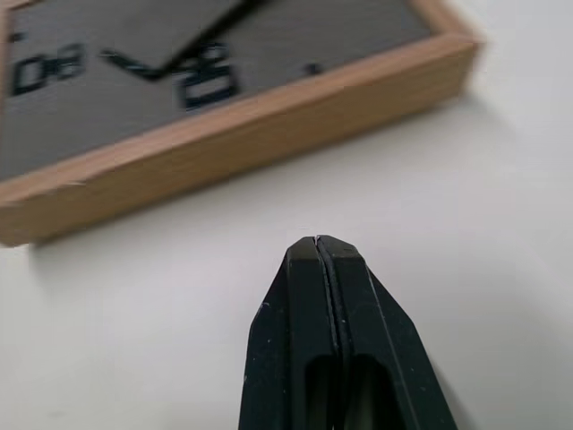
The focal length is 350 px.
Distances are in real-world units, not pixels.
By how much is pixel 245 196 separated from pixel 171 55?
63 mm

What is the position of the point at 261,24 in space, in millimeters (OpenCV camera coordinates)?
(-8, -75, 139)

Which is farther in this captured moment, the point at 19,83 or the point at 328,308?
the point at 19,83

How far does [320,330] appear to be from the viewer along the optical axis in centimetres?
6.1

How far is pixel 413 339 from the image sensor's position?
0.200ft

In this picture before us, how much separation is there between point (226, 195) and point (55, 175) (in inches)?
2.29

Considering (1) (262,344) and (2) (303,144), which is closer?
(1) (262,344)

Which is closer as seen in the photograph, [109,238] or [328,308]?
[328,308]

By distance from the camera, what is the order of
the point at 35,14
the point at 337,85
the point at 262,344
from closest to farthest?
the point at 262,344
the point at 337,85
the point at 35,14

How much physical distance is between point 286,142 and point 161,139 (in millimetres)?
43

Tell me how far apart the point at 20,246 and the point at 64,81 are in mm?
70

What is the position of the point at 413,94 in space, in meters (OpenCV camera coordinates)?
(0.047, -0.043, 0.127)

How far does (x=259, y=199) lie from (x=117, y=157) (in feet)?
0.165

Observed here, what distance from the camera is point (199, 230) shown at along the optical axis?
5.06 inches

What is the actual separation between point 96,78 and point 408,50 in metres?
0.120

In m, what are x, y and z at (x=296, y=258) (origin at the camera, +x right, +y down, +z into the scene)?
(0.003, 0.009, 0.077)

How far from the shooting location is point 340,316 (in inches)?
2.51

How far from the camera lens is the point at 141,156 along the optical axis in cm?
11.7

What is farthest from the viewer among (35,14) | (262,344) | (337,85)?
(35,14)

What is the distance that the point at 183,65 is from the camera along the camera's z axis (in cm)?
13.6

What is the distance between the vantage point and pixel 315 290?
68 mm

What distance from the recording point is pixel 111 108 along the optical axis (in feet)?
0.432

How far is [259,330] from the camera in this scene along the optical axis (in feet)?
0.209
